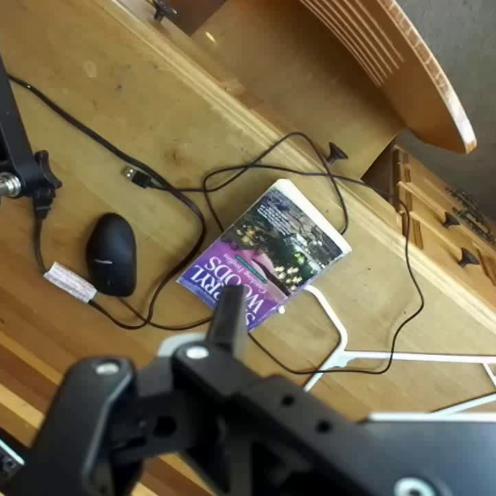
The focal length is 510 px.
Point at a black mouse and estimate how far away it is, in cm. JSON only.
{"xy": [111, 255], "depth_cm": 54.5}
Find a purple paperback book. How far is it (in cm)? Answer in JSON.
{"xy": [270, 255], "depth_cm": 51.0}
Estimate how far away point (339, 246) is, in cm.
49.7
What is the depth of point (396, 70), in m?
0.517
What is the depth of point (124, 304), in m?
0.595
